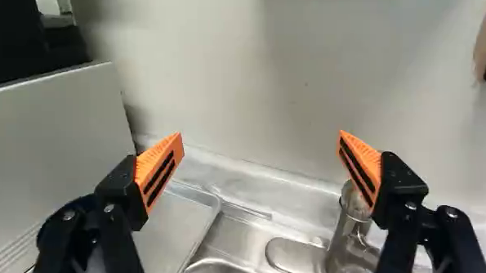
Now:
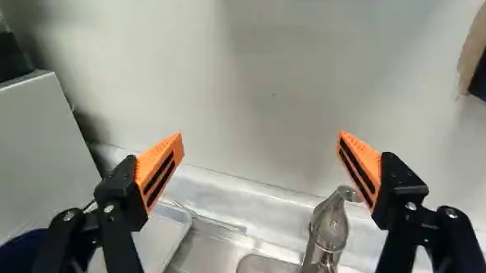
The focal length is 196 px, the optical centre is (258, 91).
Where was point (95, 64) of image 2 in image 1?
[142, 58]
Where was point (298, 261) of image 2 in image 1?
[323, 246]
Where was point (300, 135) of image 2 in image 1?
[327, 122]
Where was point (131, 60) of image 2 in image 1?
[177, 54]
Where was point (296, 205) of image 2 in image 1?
[321, 192]
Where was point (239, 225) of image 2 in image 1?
[266, 211]
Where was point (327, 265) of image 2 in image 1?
[358, 235]
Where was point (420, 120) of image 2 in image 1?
[440, 107]
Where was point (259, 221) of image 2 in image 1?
[284, 209]
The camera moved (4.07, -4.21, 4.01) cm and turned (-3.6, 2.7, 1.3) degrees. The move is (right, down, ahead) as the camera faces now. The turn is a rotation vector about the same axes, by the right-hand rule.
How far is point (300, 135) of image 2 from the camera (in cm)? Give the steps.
Same point in image 1: (327, 122)
Lens distortion: small
Without the rotation = (327, 122) rotated by (3.6, -2.7, -1.3) degrees = (317, 108)
Parallax in y = 108 − 135 = -27 px
Pixels from centre = 108 − 91 = 17 px
Depth = (focal length × move down − pixels from centre × move ahead) / parallax = (196 × (-4.21) − 17 × 4.01) / (-27) = (-825.16 − 68.17) / (-27) = -893.33 / (-27) = 33.1 cm
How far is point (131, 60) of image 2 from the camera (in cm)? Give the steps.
Same point in image 1: (177, 54)
Lens distortion: small
Without the rotation = (177, 54) rotated by (3.6, -2.7, -1.3) degrees = (164, 42)
Parallax in x = 164 − 131 = 33 px
Pixels from centre = 164 − 258 = -94 px
Depth = (focal length × move right − pixels from centre × move ahead) / parallax = (196 × 4.07 − (-94) × 4.01) / 33 = (797.72 − (-376.94)) / 33 = 1174.66 / 33 = 35.6 cm
